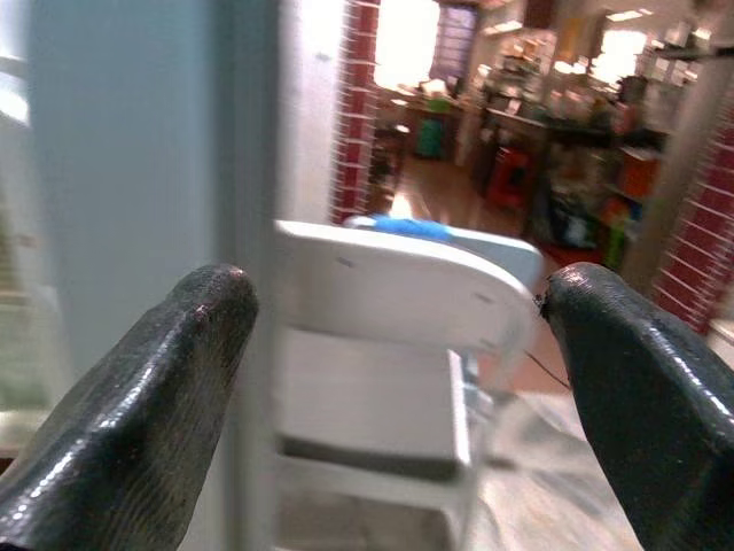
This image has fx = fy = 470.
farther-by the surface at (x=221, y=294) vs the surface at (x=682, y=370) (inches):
0.9
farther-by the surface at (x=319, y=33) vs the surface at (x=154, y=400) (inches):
31.2
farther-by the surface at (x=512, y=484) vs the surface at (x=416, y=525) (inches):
6.4
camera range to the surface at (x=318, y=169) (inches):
37.1
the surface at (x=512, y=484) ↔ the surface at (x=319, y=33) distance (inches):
42.0
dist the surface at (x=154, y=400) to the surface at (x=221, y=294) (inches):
1.1
